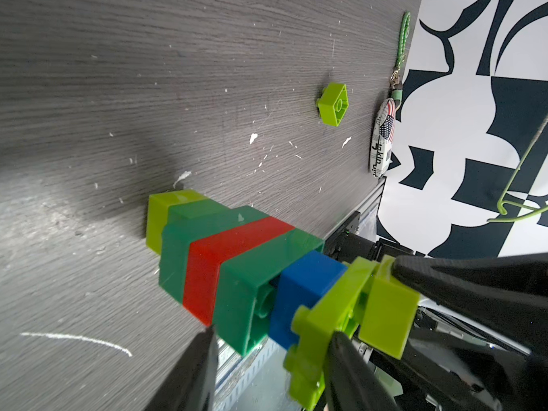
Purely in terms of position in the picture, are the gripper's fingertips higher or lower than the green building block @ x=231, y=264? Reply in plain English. In the picture, the gripper's fingertips appear lower than the green building block @ x=231, y=264.
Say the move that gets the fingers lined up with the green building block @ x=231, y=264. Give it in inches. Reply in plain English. Shift it 0.5 inches left and 0.6 inches up.
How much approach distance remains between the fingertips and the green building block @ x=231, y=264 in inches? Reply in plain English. 1.0 inches or so.
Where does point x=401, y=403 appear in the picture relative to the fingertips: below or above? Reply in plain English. In the picture, point x=401, y=403 is below the fingertips.
